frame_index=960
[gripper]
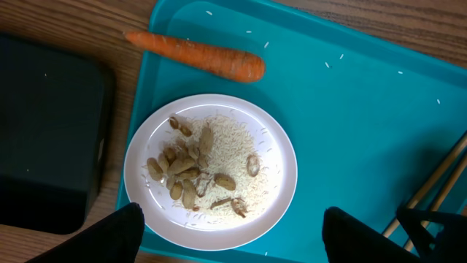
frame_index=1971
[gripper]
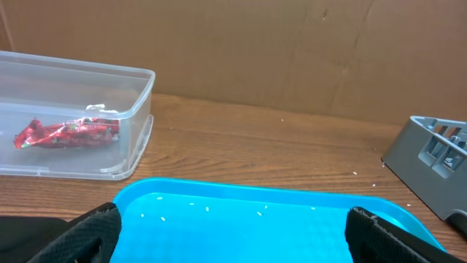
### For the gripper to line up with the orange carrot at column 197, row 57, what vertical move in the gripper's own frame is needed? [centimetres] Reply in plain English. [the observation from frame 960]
In the end effector's frame, the orange carrot at column 197, row 57's up/down displacement from the approach line is 3.9 cm up.

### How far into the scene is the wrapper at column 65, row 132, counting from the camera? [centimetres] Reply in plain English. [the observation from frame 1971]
Judging by eye, the wrapper at column 65, row 132 is 29.7 cm from the camera.

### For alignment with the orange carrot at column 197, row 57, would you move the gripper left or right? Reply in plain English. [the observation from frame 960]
Aligning the TCP with the orange carrot at column 197, row 57 requires a shift to the left.

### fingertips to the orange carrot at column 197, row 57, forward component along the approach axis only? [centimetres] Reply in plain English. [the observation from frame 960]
Along the tool axis, the orange carrot at column 197, row 57 sits beyond the tool tip by 15.1 cm.

